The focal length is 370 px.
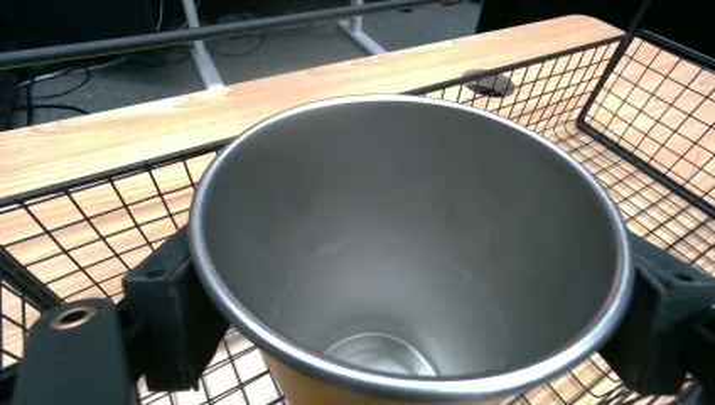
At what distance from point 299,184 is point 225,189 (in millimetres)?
25

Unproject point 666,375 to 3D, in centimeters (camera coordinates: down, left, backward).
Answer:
(3.0, -5.3, -6.2)

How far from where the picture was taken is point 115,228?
0.203m

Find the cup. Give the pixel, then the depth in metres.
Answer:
[405,253], 0.123 metres

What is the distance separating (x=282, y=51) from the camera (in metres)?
1.623

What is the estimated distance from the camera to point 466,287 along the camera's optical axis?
10.7 cm

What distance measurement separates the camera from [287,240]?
0.333 ft

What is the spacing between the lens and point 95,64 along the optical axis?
4.859 feet

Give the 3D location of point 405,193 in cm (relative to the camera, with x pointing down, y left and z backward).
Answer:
(-0.2, -1.4, -10.6)

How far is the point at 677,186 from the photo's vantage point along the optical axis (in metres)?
0.255

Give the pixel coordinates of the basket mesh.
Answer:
(658, 108)

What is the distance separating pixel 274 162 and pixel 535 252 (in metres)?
0.064

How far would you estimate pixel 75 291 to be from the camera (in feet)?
0.583

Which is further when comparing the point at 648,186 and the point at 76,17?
the point at 76,17

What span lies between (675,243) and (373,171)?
0.228 meters

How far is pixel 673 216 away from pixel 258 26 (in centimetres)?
27.6

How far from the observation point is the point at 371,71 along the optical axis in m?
0.336

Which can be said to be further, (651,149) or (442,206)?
(651,149)

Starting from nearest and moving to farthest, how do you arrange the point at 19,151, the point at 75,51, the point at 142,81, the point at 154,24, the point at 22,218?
the point at 75,51 < the point at 22,218 < the point at 19,151 < the point at 154,24 < the point at 142,81
